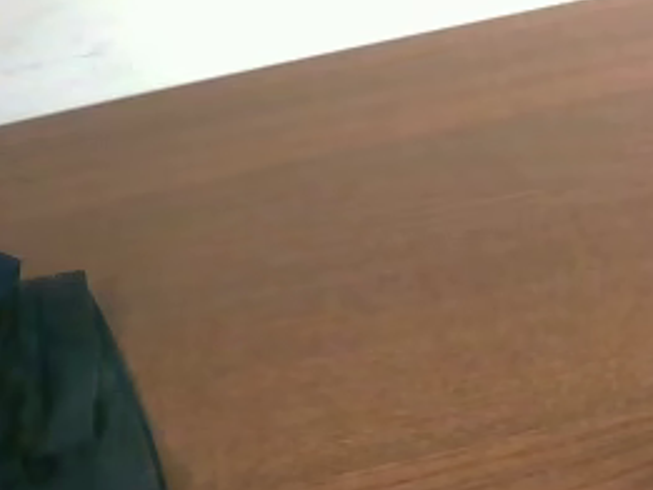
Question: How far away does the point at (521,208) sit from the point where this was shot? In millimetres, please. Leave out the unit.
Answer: 404

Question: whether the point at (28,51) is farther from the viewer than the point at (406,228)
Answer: yes

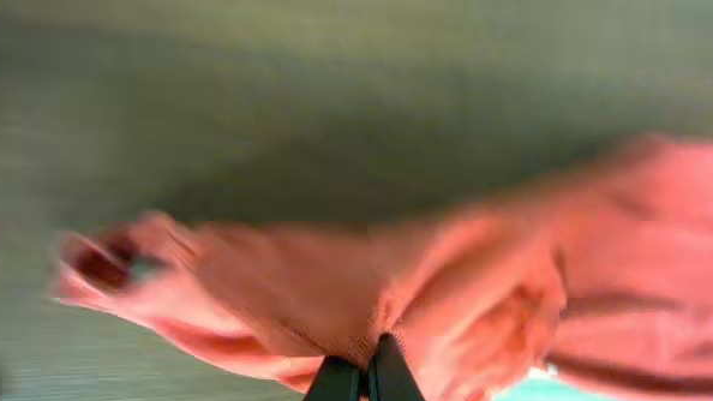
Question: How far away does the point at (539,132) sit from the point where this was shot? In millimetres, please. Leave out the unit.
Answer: 319

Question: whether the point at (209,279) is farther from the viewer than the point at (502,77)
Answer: no

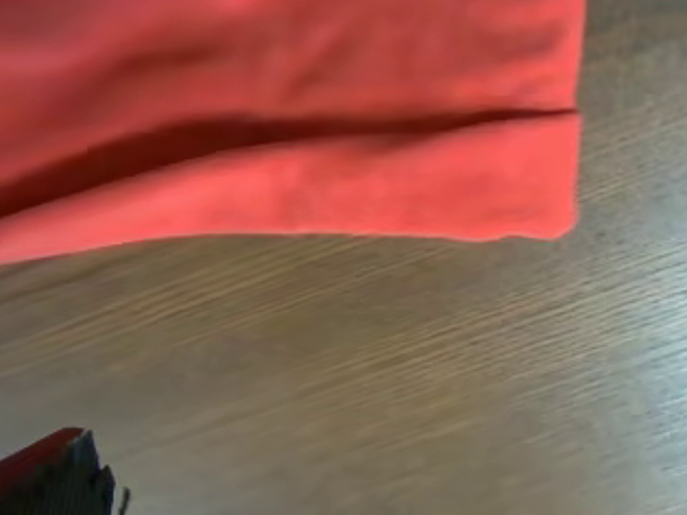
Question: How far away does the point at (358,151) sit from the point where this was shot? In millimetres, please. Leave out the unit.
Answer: 205

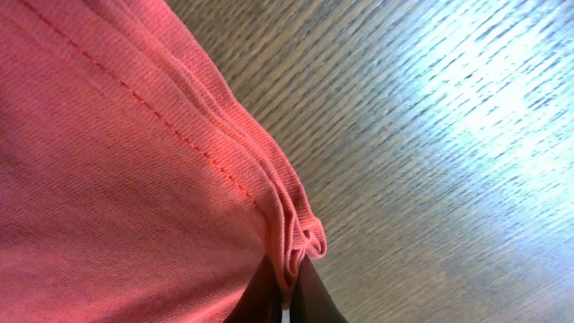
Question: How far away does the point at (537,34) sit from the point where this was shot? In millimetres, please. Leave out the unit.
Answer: 73

